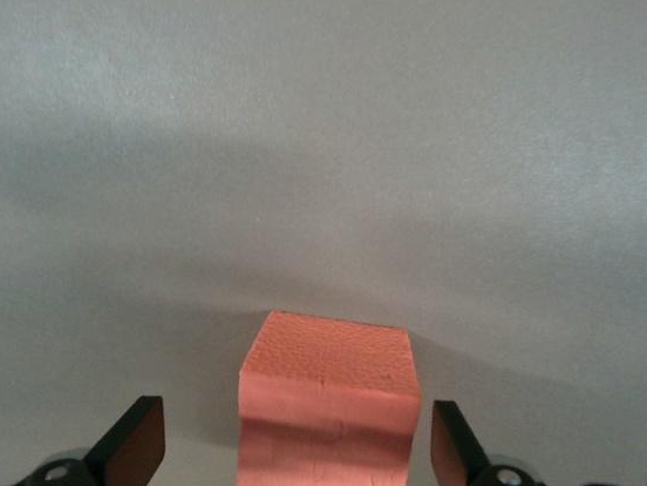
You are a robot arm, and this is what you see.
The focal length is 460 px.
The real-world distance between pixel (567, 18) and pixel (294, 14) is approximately 10.0cm.
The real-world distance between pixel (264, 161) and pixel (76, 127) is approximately 8.0cm.
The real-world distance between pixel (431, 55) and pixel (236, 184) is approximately 9.1cm.
